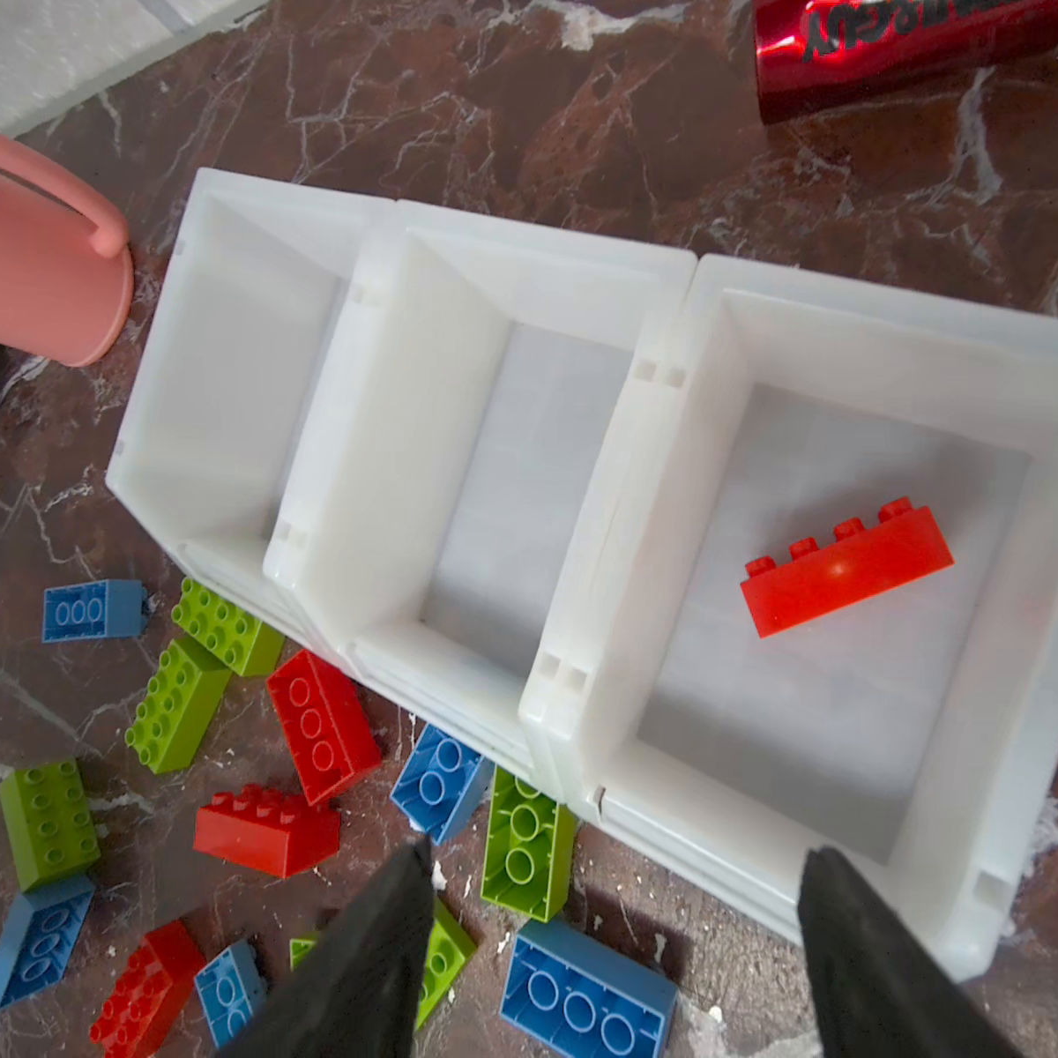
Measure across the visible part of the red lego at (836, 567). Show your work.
Real span ≈ 6.4 cm
Endpoints: (746, 604), (938, 527)
Apparent span = √((938 - 746)² + (604 - 527)²) = 207 px
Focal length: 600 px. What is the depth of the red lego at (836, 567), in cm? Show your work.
Distance from the camera = focal length × real span / apparent span = 600 × 6.4 / 207 = 18.6 cm
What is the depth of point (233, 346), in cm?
29.4
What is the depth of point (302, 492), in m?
0.225
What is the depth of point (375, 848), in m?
0.296
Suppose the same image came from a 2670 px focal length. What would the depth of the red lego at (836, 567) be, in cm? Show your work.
Distance from the camera = focal length × real span / apparent span = 2670 × 6.4 / 207 = 82.6 cm
